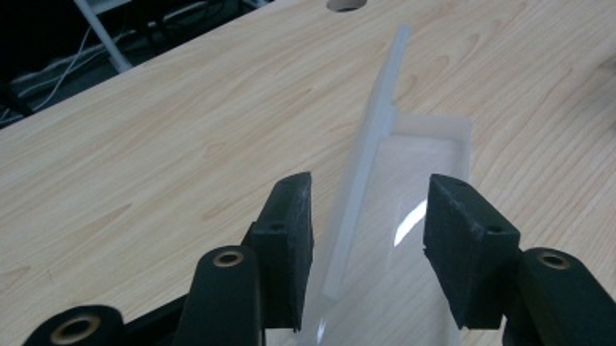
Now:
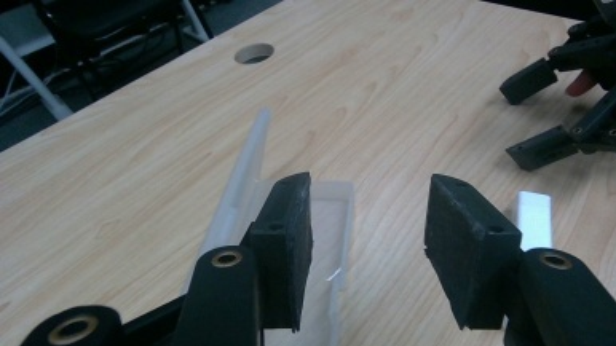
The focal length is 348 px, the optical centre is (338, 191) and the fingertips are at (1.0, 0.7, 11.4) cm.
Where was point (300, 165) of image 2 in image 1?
[404, 105]
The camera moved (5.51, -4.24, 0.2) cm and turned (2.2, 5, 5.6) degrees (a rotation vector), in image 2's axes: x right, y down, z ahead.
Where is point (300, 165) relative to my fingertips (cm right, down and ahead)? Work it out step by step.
Same point in image 1: (404, 105)
Lens distortion: small
Corrected for the turn = (404, 105) rotated by (-2.2, -5, -5.6) degrees = (365, 116)
Shift in x = 365 - 300 = 65 px
Pixels from centre = 365 - 338 = 27 px
Depth = (focal length * move right - pixels from centre * move ahead) / shift = (348 * 5.51 - 27 * 0.2) / 65 = (1917.48 - 5.4) / 65 = 1912.08 / 65 = 29.4 cm
Right of the camera = (x - centre x) * depth / focal length = (300 - 338) * 29.4 / 348 = -3.2 cm
Down from the camera = (y - centre y) * depth / focal length = (165 - 191) * 29.4 / 348 = -2.2 cm
From the fingertips = (right, down, depth) - fingertips = (-3.2, -2.2, 29.4) - (1.0, 0.7, 11.4) = (-4.2, -2.9, 18.0) cm
Would the fingertips close on that exact spot? no
